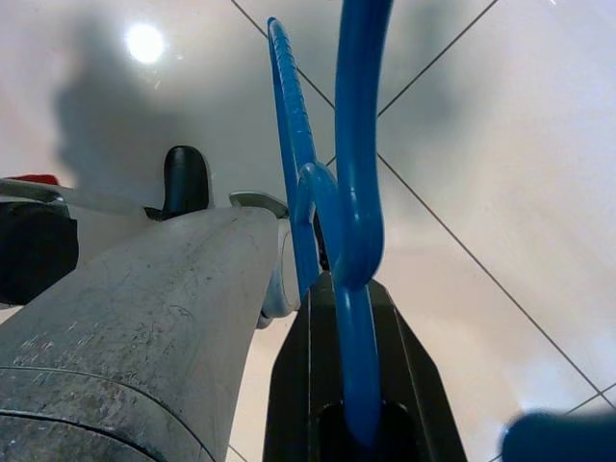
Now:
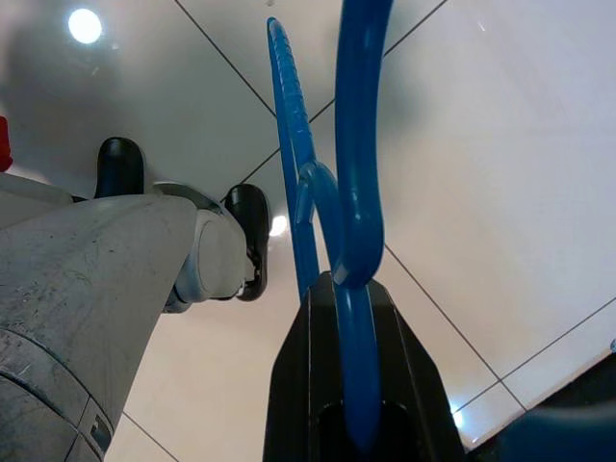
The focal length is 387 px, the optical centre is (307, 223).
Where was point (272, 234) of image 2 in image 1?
hidden
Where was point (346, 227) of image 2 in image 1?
on the gripper
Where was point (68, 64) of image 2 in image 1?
[133, 79]
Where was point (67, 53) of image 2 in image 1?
[132, 68]
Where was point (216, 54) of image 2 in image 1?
hidden
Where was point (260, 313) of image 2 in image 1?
hidden
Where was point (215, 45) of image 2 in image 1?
hidden
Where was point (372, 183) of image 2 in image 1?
on the gripper
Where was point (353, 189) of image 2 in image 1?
on the gripper
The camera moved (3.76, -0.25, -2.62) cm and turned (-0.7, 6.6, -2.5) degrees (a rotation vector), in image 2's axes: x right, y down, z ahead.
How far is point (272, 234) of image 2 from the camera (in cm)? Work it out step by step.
In image 1: hidden, so can't triangulate
Estimated depth ≈ 63.7 cm
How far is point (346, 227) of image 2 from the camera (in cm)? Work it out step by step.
In image 1: it moves with the camera, so can't triangulate
Estimated depth ≈ 6.3 cm
